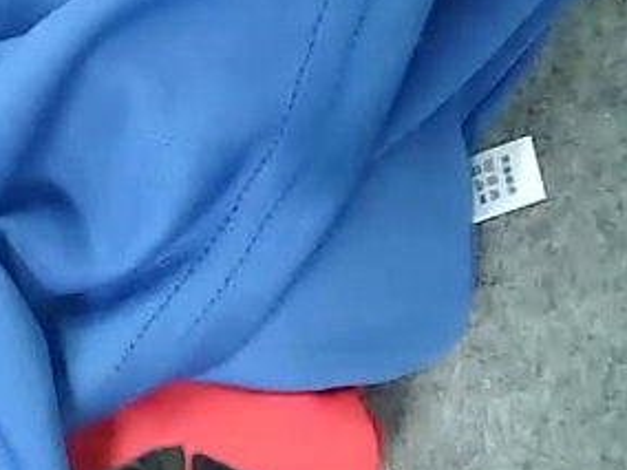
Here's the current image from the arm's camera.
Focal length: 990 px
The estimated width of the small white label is 14 mm.
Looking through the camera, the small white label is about 205 mm away.
